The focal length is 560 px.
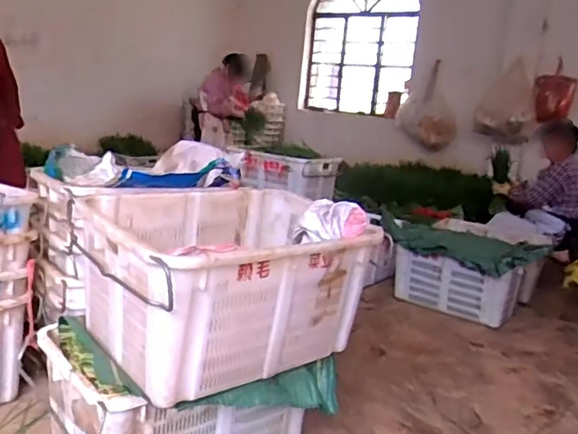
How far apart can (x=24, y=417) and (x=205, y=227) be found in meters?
0.793

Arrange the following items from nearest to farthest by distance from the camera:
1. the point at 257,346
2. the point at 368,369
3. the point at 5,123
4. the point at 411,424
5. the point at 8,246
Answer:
the point at 257,346 < the point at 8,246 < the point at 411,424 < the point at 368,369 < the point at 5,123

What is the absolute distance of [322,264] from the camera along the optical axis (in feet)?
4.276

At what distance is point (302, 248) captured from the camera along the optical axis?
4.087 ft

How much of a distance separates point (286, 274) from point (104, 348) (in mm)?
448

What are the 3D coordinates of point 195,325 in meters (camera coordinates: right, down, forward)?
(-0.185, 0.216, 1.114)

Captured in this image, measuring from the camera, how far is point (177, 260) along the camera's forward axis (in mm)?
1018

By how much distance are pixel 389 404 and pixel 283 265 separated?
0.910 metres

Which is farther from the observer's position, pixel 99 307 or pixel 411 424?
pixel 411 424

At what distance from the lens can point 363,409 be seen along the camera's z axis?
1826 mm

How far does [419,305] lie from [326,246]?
152.4cm

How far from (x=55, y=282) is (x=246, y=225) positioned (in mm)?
599

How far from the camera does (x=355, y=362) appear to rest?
83.83 inches

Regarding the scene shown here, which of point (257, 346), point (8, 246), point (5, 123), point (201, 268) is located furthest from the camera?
point (5, 123)

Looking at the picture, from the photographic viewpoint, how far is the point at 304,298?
4.262ft

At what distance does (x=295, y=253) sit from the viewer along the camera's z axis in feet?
4.013

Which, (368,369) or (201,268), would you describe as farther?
(368,369)

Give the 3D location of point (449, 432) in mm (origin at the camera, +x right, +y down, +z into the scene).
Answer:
(506, 680, 1745)

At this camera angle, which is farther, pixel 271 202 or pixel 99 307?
pixel 271 202

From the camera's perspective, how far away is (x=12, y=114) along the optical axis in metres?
2.551

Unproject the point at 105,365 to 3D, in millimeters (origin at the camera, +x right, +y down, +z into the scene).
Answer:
(-389, 315, 1194)

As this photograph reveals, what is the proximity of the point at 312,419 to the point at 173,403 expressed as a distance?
2.171 feet

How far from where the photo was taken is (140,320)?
1.133 metres
